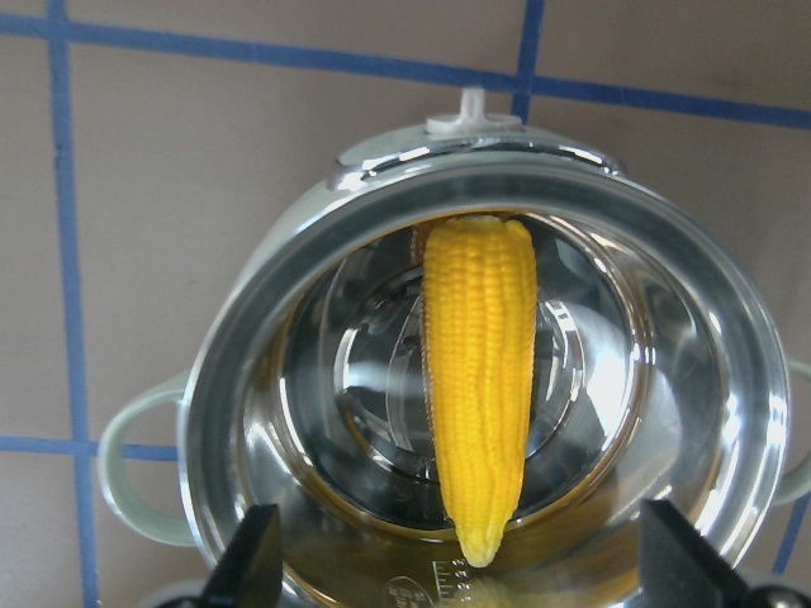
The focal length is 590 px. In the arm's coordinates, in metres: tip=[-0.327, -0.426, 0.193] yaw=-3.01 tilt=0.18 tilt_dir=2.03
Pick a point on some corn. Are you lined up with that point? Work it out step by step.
Corn: pixel (479, 284)
Spot straight below the gripper: (415, 342)
Offset right in the image: about 0.023 m
Offset up in the image: about 0.041 m
Image right, in the arm's axes = (cos(yaw), sin(yaw)) = (cos(-3.01), sin(-3.01)) = (-0.991, -0.131)
Image up, in the arm's axes = (-sin(yaw), cos(yaw)) = (0.131, -0.991)
Move = offset right * image right + offset up * image up = 0.023 * (-0.991, -0.131) + 0.041 * (0.131, -0.991) = (-0.017, -0.044) m
Goal = tip + move = (-0.327, -0.426) + (-0.017, -0.044) = (-0.344, -0.470) m
Length of the move = sqrt((-0.017)^2 + (-0.044)^2) = 0.047 m
Lined up (within 0.02 m)? 0.047 >= 0.02, so no
